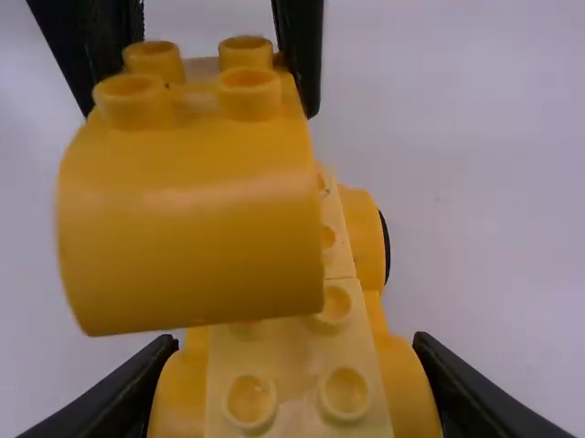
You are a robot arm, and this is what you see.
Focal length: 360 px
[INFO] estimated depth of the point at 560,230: 13.7 centimeters.
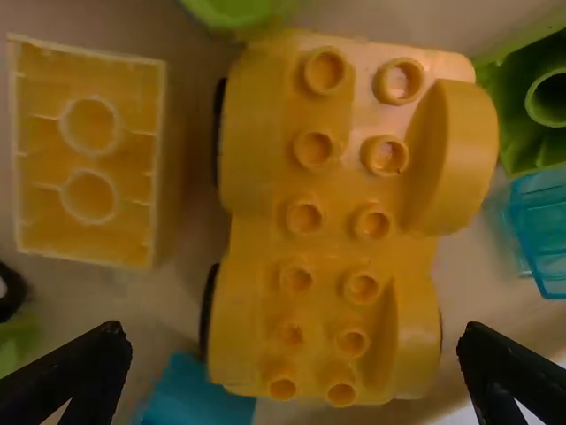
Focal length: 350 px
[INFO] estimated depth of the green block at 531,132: 9.0 centimeters.
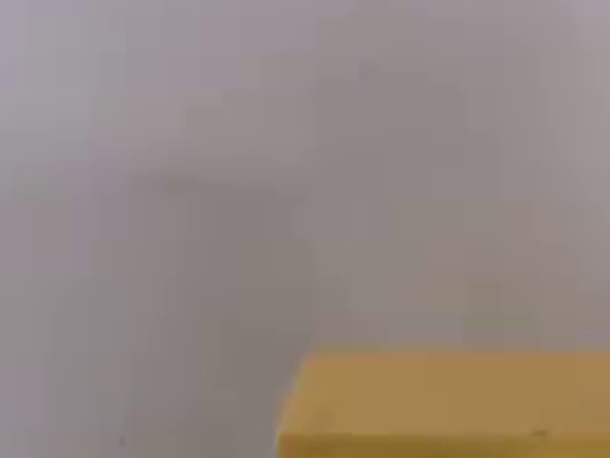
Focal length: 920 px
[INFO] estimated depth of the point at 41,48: 13.8 centimeters.
